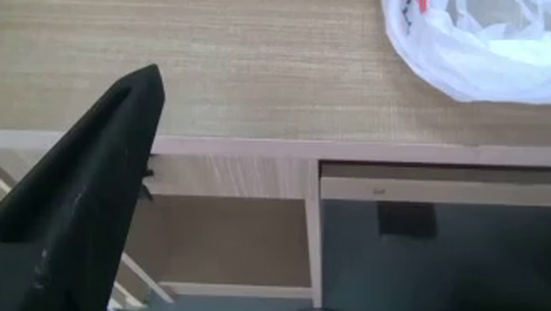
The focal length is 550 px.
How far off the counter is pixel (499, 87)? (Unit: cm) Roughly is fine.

4 centimeters

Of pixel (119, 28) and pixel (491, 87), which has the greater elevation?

pixel (491, 87)

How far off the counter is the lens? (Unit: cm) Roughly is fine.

35 centimeters

